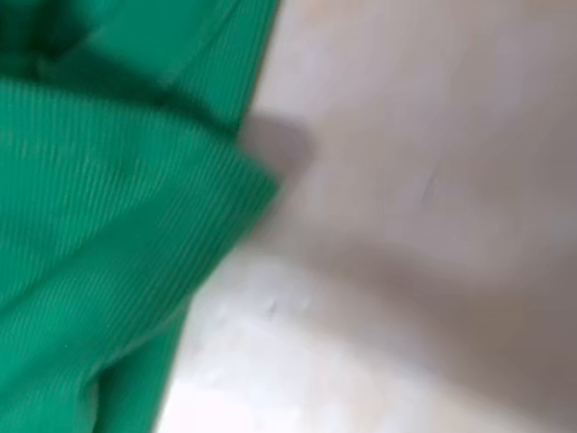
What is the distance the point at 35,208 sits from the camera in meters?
0.14

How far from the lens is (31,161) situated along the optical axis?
135 millimetres

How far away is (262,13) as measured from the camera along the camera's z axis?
143mm

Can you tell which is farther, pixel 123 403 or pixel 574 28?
pixel 123 403

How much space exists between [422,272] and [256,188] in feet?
0.14

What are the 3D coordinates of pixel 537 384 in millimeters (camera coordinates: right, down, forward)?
(51, 33, 141)

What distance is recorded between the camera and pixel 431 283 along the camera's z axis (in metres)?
0.14

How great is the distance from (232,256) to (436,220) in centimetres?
5.0

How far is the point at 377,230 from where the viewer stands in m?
0.15

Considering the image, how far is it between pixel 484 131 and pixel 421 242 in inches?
1.07

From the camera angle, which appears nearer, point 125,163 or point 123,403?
point 125,163

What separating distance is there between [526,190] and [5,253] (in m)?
0.13

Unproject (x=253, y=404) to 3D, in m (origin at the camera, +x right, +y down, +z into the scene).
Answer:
(-0.011, 0.046, 0.157)

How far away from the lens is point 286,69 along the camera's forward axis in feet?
0.48

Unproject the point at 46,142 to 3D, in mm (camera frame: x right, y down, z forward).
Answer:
(-60, -17, 132)

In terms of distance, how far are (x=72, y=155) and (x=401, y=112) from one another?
3.14 inches

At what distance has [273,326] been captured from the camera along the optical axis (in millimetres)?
154

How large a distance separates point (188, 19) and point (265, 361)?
8.5 centimetres

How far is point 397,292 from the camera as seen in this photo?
0.15 metres

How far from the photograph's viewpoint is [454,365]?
144 mm
